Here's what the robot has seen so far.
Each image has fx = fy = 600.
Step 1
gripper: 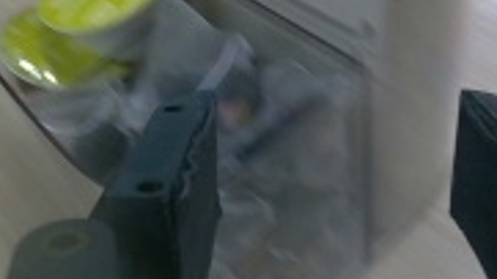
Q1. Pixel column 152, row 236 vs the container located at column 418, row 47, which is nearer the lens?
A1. pixel column 152, row 236

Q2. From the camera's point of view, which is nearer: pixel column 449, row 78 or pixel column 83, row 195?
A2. pixel column 449, row 78

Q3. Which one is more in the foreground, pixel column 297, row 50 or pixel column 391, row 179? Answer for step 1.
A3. pixel column 297, row 50

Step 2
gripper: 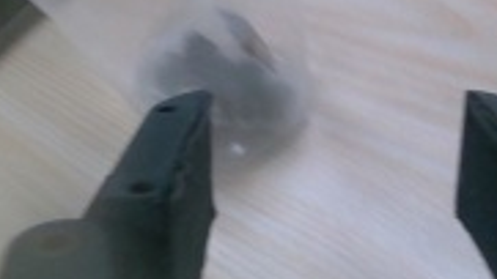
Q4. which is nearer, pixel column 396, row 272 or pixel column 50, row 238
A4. pixel column 50, row 238

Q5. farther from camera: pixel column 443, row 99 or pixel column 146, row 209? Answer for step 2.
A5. pixel column 443, row 99

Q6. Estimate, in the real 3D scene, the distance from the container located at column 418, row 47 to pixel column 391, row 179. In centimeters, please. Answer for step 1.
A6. 5.9

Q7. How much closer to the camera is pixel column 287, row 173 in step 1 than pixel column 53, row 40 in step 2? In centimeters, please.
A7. 3.1

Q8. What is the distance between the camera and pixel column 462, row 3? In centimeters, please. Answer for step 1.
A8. 19.0

